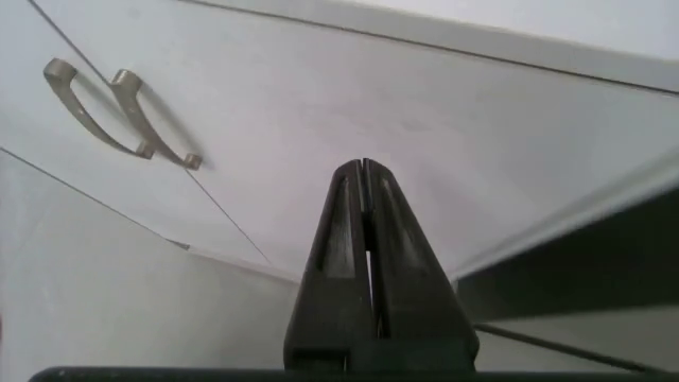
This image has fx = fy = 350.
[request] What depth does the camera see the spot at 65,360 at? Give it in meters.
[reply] 0.876
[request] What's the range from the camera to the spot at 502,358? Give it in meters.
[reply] 0.828
